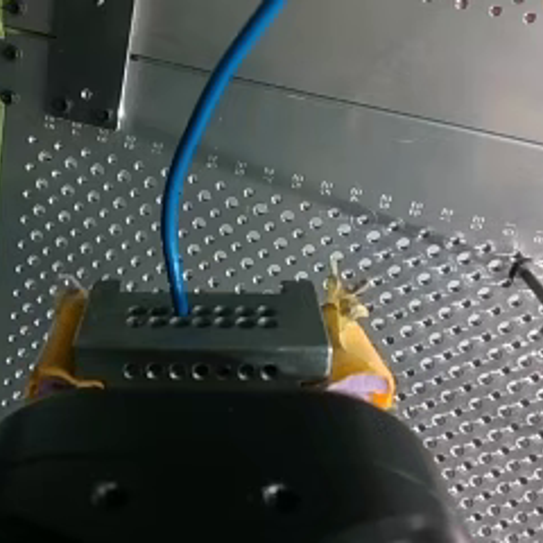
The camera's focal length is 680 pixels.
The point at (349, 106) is 0.000 m above the table.
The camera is 0.461 m above the table.
